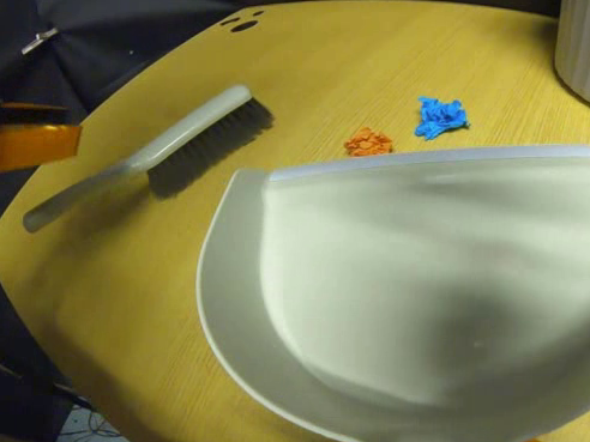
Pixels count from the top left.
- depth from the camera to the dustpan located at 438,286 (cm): 16.9
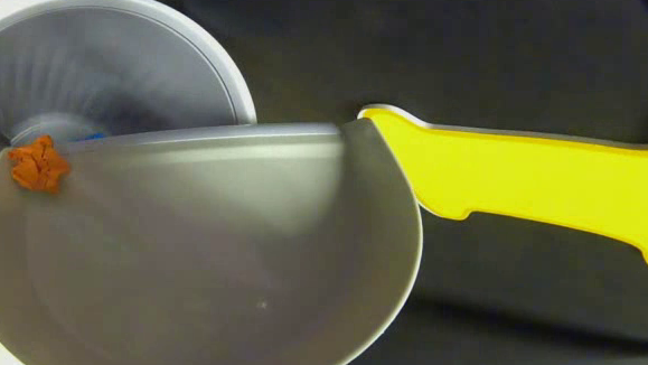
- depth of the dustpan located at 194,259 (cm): 16.3
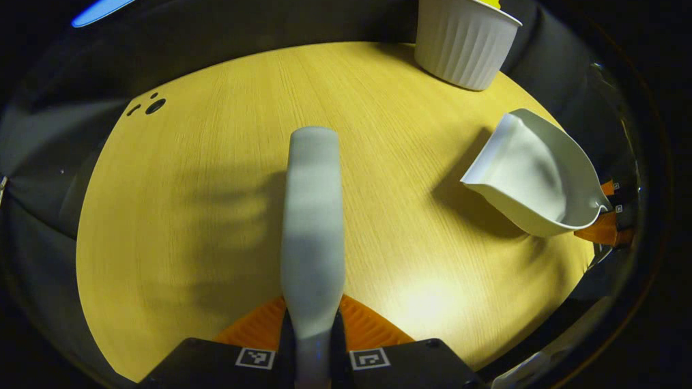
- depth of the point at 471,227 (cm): 20.6
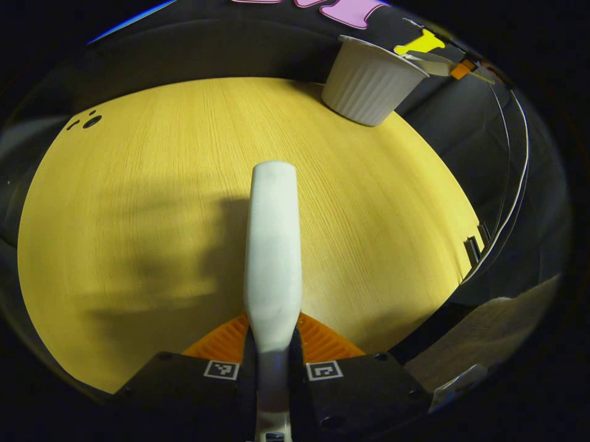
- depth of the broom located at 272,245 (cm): 11.0
